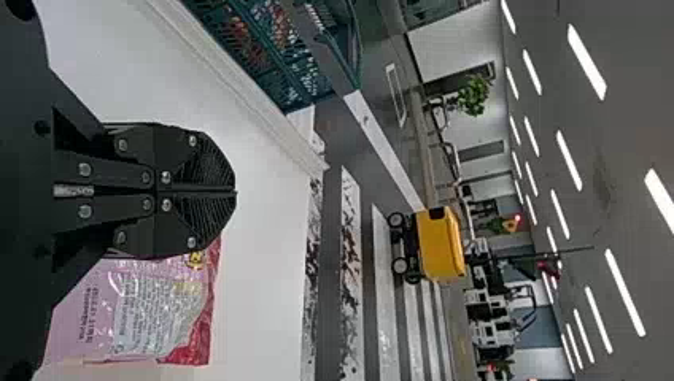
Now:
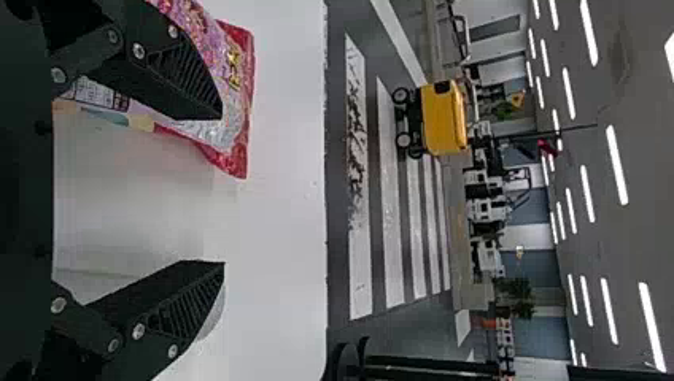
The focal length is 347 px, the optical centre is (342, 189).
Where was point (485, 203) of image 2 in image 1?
[490, 326]
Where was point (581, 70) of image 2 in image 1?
[567, 193]
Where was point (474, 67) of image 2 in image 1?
[465, 185]
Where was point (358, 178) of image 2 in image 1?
[352, 314]
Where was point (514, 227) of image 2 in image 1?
[524, 351]
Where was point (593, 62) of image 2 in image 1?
[578, 187]
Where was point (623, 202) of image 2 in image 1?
[640, 333]
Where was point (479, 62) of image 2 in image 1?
[469, 179]
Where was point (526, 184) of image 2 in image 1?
[531, 302]
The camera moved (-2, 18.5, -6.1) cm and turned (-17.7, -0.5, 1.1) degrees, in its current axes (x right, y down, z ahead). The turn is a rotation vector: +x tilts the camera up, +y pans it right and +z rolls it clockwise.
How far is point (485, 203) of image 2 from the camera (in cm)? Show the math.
Match in image 1: (490, 326)
Lens distortion: small
Without the rotation = (490, 326) rotated by (17.7, 0.5, -1.1) degrees = (485, 210)
Parallax in y = 210 - 203 = 7 px, too small to triangulate
Depth ~ 859.8 cm
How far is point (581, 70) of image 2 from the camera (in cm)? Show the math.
Match in image 1: (567, 193)
Lens distortion: small
Without the rotation = (567, 193) rotated by (17.7, 0.5, -1.1) degrees = (581, 78)
Parallax in y = 78 - 70 = 8 px, too small to triangulate
Depth ~ 652.2 cm
